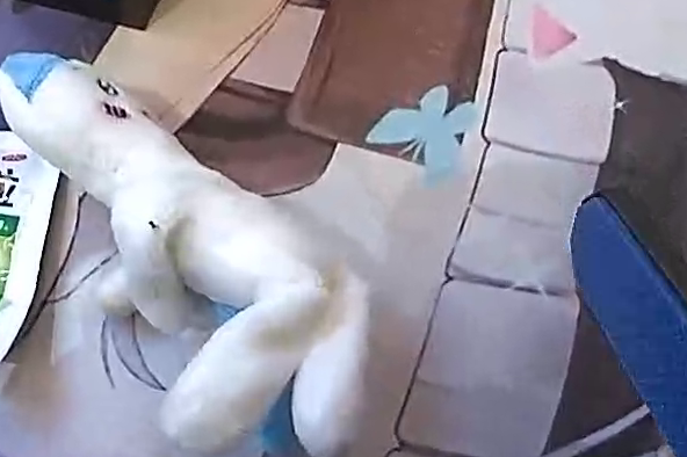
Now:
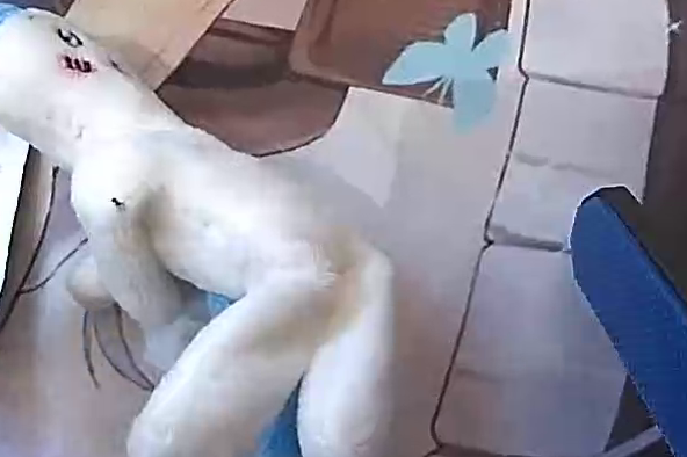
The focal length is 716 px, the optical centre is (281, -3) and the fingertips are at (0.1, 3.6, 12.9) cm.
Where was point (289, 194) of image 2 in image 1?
[290, 225]
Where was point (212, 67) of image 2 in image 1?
[219, 119]
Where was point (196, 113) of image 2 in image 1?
[209, 157]
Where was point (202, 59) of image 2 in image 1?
[210, 112]
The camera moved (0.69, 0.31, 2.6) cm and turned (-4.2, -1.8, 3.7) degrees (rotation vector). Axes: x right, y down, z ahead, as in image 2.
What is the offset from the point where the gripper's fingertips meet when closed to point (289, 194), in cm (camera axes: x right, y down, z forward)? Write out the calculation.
Same point in image 1: (290, 225)
Lens distortion: small
With the camera's turn undone = (290, 225) rotated by (4.2, 1.8, -3.7) degrees = (325, 167)
Disparity in x = 325 − 289 = 36 px
Pixels from centre = 325 − 281 = 44 px
Depth = (focal length × move right − pixels from centre × move ahead) ÷ disparity = (716 × 0.69 − 44 × 2.6) ÷ 36 = (494.04 − 114.4) ÷ 36 = 379.64 ÷ 36 = 10.5 cm
Right of the camera = (x − centre x) × depth ÷ focal length = (289 − 281) × 10.5 ÷ 716 = 0.1 cm
Down from the camera = (y − centre y) × depth ÷ focal length = (194 − (-3)) × 10.5 ÷ 716 = 2.9 cm
From the fingertips = (right, down, depth) − fingertips = (0.1, 2.9, 10.5) − (0.1, 3.6, 12.9) = (0.0, -0.7, -2.4) cm
Between the fingers? maybe
